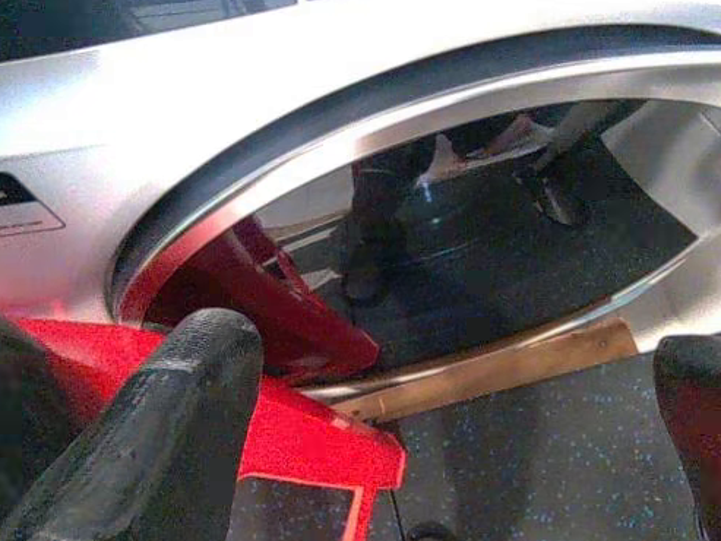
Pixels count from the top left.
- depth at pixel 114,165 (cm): 22
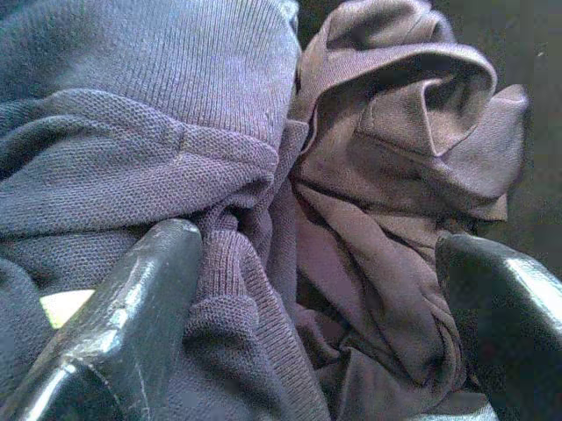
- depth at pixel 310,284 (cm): 14
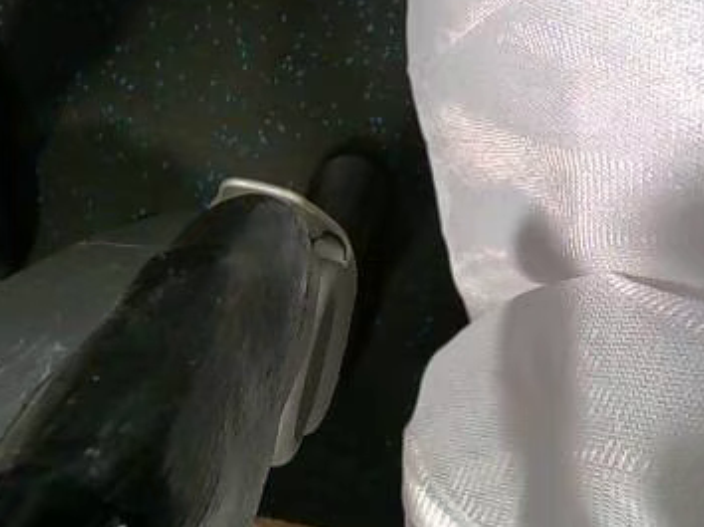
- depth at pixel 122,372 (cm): 6
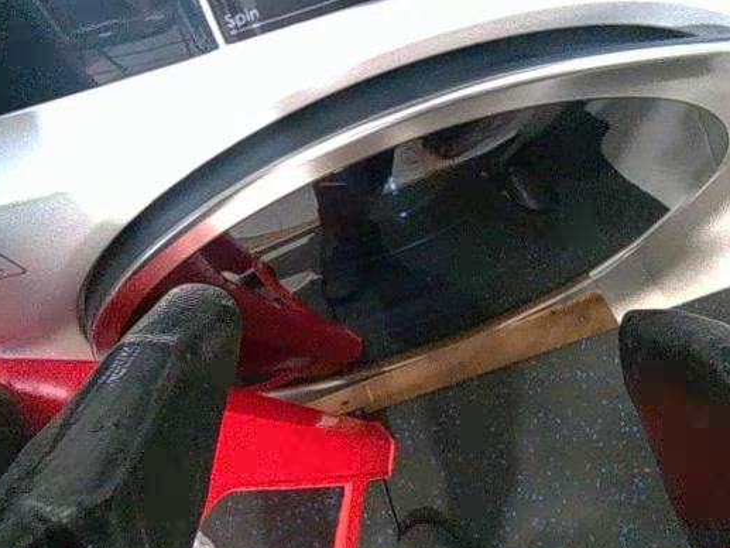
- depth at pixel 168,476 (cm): 7
